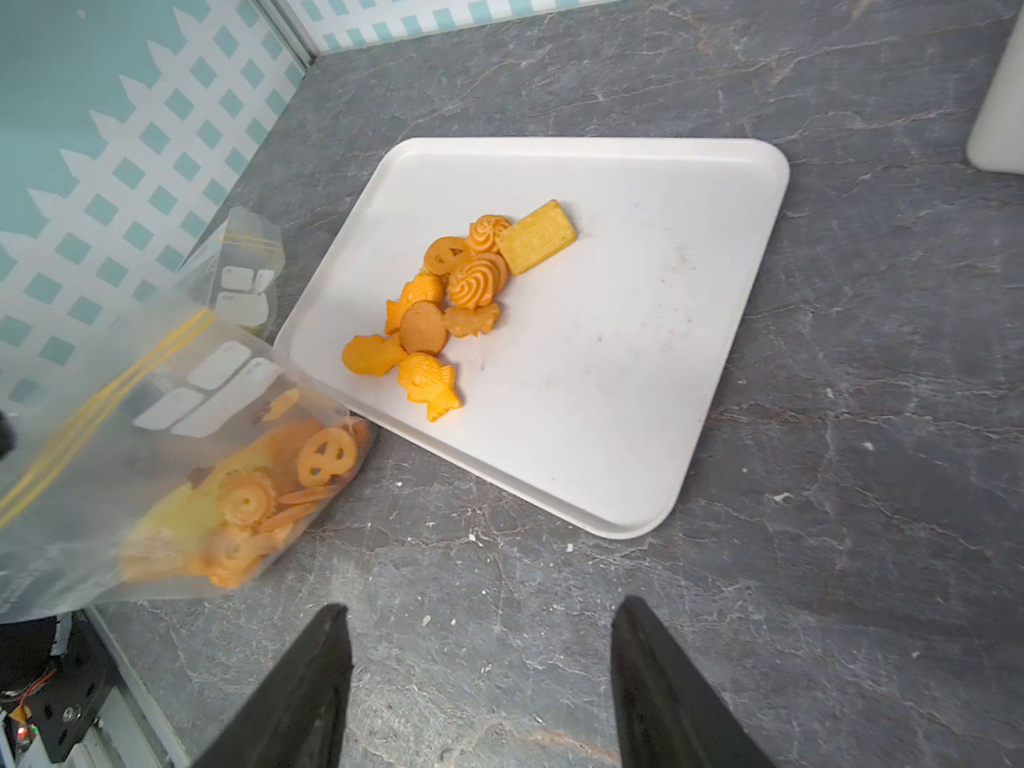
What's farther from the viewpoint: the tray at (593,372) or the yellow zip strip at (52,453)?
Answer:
the tray
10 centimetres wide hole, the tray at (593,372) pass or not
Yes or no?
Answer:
no
